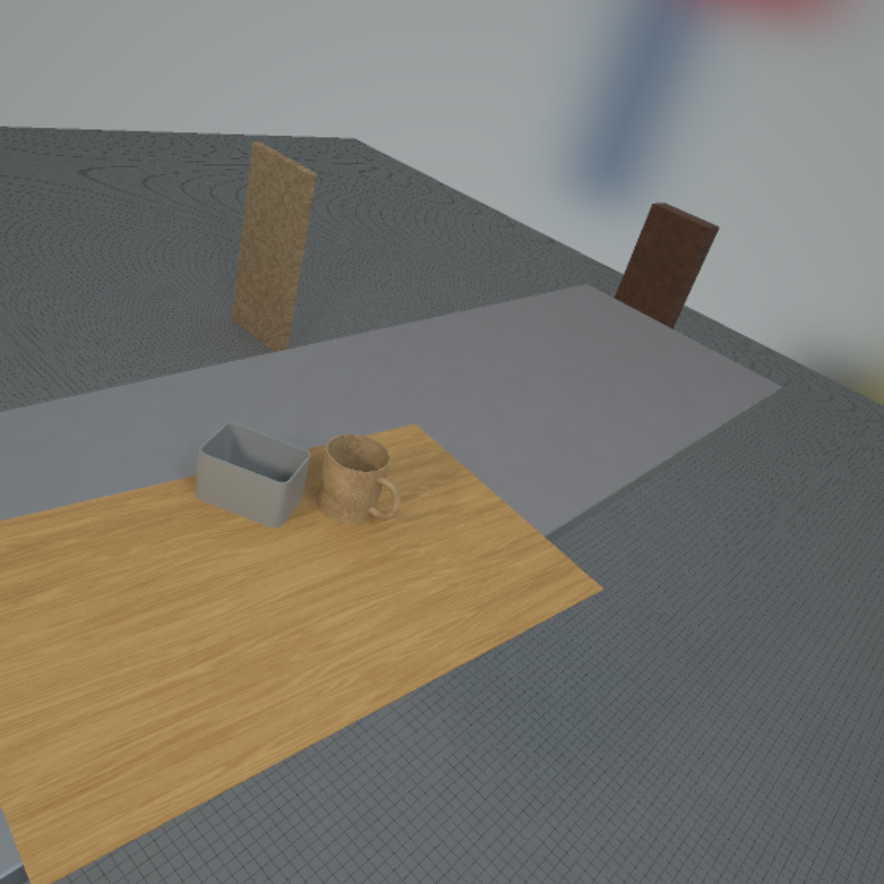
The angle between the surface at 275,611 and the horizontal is 0 deg.
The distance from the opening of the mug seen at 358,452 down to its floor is 9 cm.
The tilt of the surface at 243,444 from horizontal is 90 deg.
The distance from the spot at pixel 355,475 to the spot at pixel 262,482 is 11 cm.
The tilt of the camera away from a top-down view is 58 deg.
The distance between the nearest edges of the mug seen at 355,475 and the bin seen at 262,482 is 2 cm.
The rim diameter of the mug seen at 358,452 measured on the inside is 8 cm.
